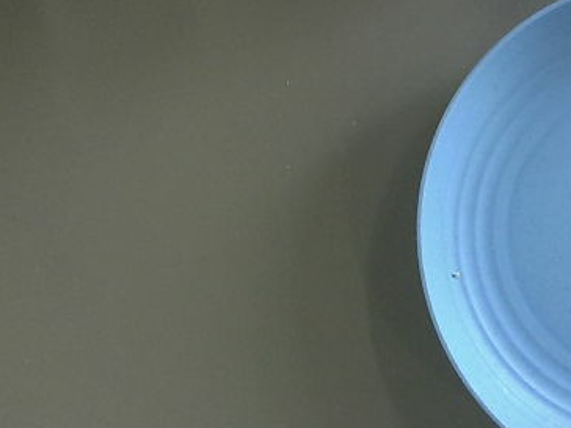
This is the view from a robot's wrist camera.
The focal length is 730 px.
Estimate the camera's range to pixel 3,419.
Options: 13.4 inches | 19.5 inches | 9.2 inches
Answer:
13.4 inches
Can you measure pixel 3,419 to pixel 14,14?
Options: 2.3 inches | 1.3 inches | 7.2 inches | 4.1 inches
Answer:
7.2 inches
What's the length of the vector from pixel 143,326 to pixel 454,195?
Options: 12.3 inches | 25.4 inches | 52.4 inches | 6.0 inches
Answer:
6.0 inches
